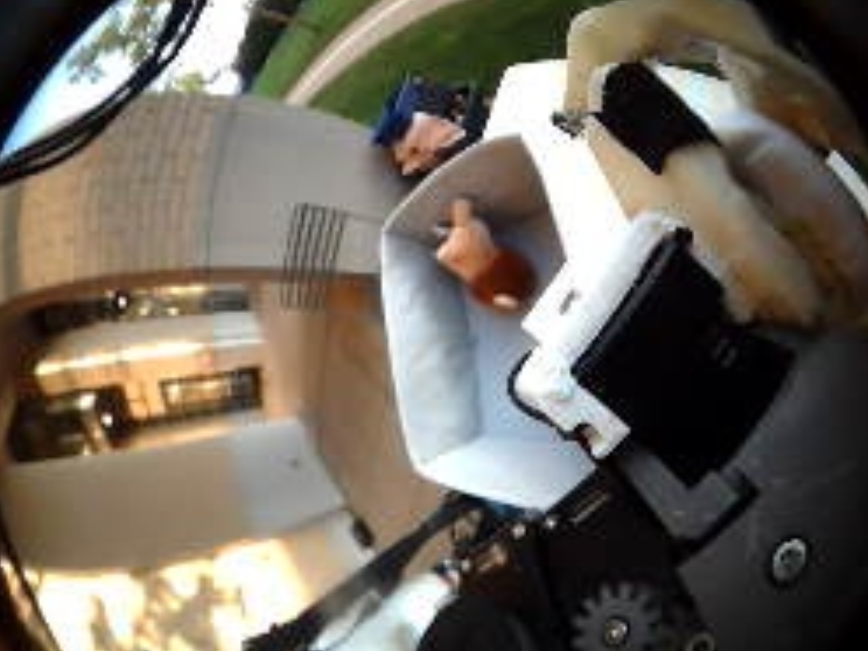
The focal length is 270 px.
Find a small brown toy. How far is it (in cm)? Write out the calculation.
Pixel: (498, 274)
Edges: (452, 230), (524, 302)
Apparent span = sqrt((524 - 452)**2 + (302 - 230)**2) = 102 px
Actual span ~ 13.2 cm
Depth = focal length * actual span / apparent span = 270 * 13.2 / 102 = 34.9 cm
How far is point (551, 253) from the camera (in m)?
0.33
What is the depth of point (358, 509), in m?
2.85
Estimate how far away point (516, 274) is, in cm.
32.9
